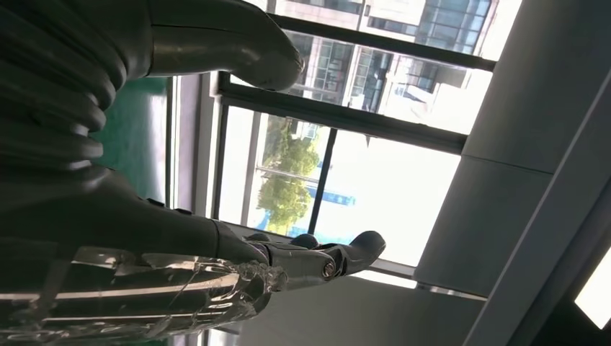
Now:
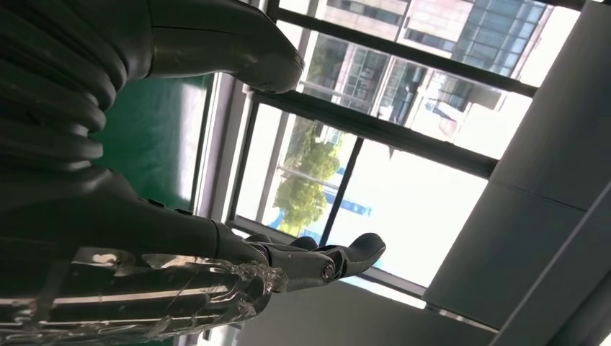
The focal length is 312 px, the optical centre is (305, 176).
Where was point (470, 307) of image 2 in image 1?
[458, 280]
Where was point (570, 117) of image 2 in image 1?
[531, 88]
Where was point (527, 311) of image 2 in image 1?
[512, 277]
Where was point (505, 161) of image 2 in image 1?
[474, 136]
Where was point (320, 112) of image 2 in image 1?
[293, 108]
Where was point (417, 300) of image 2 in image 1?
[408, 281]
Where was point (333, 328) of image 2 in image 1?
[330, 319]
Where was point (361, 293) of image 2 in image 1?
[354, 282]
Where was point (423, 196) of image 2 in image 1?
[402, 179]
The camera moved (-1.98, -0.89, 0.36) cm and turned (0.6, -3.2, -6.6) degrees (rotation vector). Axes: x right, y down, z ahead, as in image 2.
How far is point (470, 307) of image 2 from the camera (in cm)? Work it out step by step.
Match in image 1: (458, 280)
Lens distortion: small
With the camera's turn undone = (458, 280) rotated by (-0.6, 3.2, 6.6) degrees = (467, 305)
Parallax in x = 467 - 470 = -3 px, too small to triangulate
Depth by eye ≈ 305.2 cm
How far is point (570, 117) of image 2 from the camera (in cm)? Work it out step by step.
Match in image 1: (531, 88)
Lens distortion: small
With the camera's turn undone = (531, 88) rotated by (-0.6, 3.2, 6.6) degrees = (567, 116)
Parallax in x = 567 - 570 = -3 px, too small to triangulate
Depth by eye ≈ 235.3 cm
